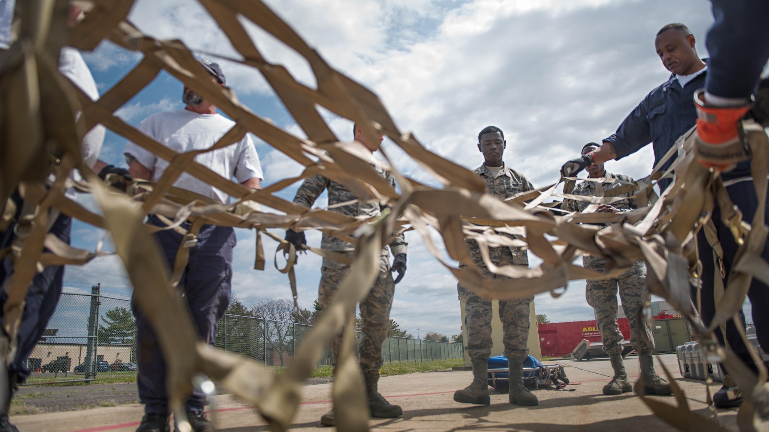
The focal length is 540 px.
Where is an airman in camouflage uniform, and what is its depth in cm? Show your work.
Location: (339, 270)
Opposite edges: (355, 127), (378, 415)
Apparent span = sqrt((378 - 355)^2 + (415 - 127)^2) = 289 px
Actual span: about 175.7 cm
Depth = focal length * actual span / apparent span = 540 * 175.7 / 289 = 328.3 cm
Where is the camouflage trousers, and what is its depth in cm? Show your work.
Location: (368, 311)
Opposite edges: (348, 253), (376, 371)
Apparent span = sqrt((376 - 348)^2 + (371 - 253)^2) = 121 px
Actual span: about 73.5 cm
Depth = focal length * actual span / apparent span = 540 * 73.5 / 121 = 328.0 cm
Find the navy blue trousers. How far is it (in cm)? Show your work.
Location: (199, 300)
Opposite edges: (148, 412), (214, 227)
Apparent span = sqrt((214 - 148)^2 + (412 - 227)^2) = 196 px
Actual span: about 89.7 cm
Depth = focal length * actual span / apparent span = 540 * 89.7 / 196 = 247.1 cm
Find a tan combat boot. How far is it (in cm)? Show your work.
Location: (518, 385)
Opposite edges: (510, 358), (526, 406)
Apparent span = sqrt((526 - 510)^2 + (406 - 358)^2) = 51 px
Actual span: about 32.9 cm
Depth = focal length * actual span / apparent span = 540 * 32.9 / 51 = 348.4 cm
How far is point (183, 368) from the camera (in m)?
1.070
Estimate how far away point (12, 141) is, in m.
1.094
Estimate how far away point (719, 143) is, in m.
1.668
